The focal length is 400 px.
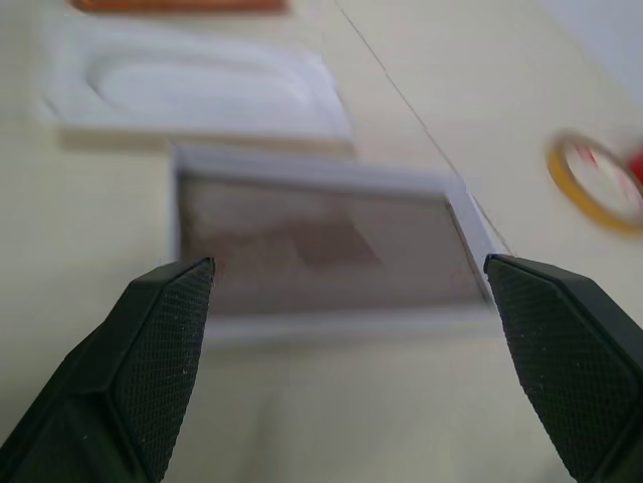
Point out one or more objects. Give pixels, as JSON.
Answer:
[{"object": "box", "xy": [322, 247]}]

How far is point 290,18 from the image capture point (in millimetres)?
339

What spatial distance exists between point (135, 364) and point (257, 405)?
80mm

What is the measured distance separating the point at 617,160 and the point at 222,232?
390 millimetres

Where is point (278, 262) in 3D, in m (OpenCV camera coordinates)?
(-0.019, 0.010, 0.196)

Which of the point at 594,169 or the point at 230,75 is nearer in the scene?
the point at 230,75

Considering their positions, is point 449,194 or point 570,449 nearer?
point 570,449

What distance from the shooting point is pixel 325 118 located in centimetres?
27.5

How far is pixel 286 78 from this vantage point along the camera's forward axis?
28.7cm

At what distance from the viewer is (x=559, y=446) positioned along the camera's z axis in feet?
0.234

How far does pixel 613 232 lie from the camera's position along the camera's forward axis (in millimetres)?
326

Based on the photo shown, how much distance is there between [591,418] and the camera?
64mm

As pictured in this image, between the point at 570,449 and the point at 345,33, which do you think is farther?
the point at 345,33

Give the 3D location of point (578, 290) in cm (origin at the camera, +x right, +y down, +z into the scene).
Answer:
(4.7, 0.9, 7.1)

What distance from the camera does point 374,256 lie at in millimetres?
220

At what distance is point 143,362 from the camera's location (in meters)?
0.063

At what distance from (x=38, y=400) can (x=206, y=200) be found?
0.154 m

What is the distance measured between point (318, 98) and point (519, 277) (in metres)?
0.234
